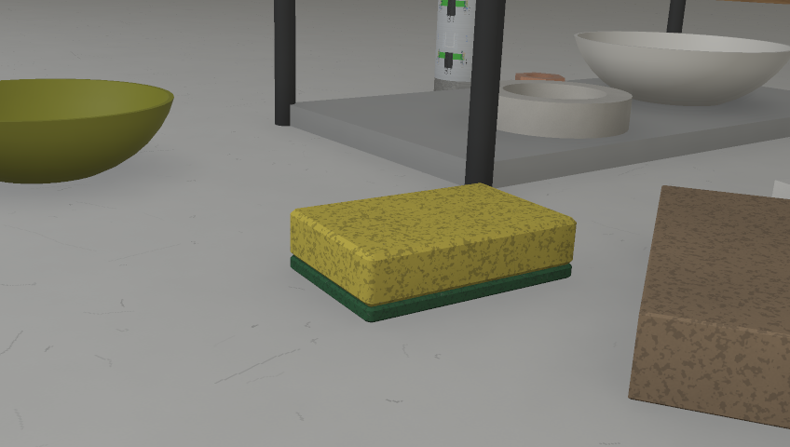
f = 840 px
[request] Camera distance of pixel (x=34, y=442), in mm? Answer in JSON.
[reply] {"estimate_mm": 232}
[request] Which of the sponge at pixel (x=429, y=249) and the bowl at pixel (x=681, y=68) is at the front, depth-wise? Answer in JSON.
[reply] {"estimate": "sponge"}
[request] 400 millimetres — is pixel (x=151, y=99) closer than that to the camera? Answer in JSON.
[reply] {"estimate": false}
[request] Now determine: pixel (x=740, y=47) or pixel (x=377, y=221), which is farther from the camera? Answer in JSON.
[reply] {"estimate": "pixel (x=740, y=47)"}
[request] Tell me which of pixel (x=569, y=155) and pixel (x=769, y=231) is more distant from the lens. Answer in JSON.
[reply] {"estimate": "pixel (x=569, y=155)"}
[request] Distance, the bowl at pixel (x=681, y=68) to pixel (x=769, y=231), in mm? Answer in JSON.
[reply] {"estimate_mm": 367}
